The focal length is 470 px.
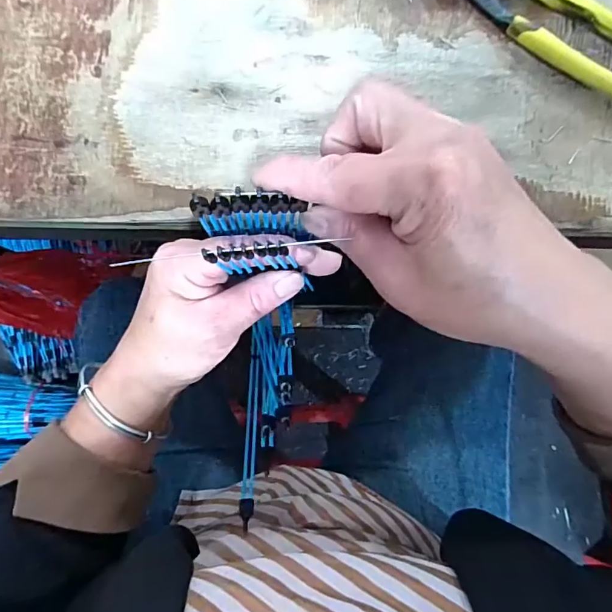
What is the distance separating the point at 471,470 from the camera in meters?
0.423

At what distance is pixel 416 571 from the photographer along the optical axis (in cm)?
21.1

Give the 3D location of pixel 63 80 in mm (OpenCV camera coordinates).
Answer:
(-158, -146, 300)

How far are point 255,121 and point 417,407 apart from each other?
0.297m

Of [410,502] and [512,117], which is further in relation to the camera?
[410,502]

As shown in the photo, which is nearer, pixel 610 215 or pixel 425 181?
pixel 425 181

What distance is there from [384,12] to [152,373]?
27.9cm

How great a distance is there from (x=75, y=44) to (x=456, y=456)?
1.428 feet

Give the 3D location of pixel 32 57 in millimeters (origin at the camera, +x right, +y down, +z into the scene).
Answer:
(-179, -163, 301)

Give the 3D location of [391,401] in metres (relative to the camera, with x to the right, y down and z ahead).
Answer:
(0.085, 0.096, 0.473)

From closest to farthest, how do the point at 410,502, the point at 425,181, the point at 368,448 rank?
the point at 425,181 < the point at 410,502 < the point at 368,448

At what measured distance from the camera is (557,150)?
31.8 centimetres

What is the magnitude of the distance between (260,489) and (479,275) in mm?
283

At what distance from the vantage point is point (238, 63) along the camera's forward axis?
0.309 metres

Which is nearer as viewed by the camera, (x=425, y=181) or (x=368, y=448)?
(x=425, y=181)

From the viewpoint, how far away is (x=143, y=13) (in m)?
0.309

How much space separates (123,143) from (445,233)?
231 millimetres

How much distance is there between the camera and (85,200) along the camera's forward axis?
29.2cm

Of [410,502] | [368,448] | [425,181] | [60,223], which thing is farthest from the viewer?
[368,448]

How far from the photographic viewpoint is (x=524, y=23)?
312 millimetres

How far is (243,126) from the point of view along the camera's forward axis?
30.5cm

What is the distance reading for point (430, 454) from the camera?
0.425 meters

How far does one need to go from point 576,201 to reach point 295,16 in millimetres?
222
